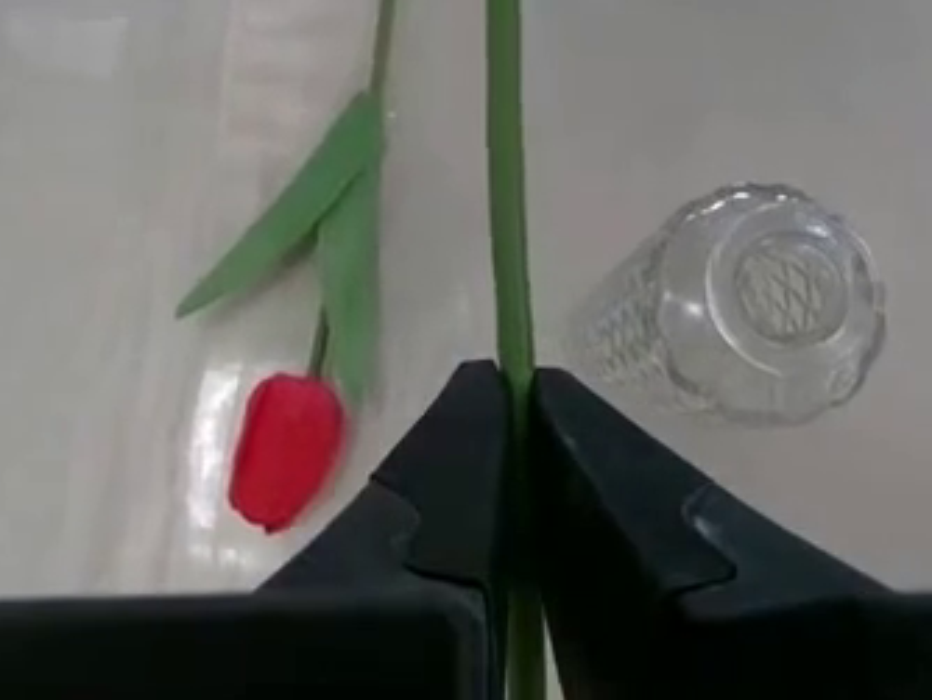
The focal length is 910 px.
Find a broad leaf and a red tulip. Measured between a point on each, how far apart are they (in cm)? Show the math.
Broad leaf: at (347, 151), depth ≈ 31.1 cm
Red tulip: at (291, 439), depth ≈ 27.4 cm
Offset in the image plane ≈ 9.2 cm
Depth offset = 31.1 - 27.4 = 3.7 cm
Total distance = √(offset in the image plane² + depth offset²) = √(9.2² + 3.7²) = 9.9 cm
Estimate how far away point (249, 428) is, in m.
0.279
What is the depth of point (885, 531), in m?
0.301
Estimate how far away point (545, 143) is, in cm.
32.6
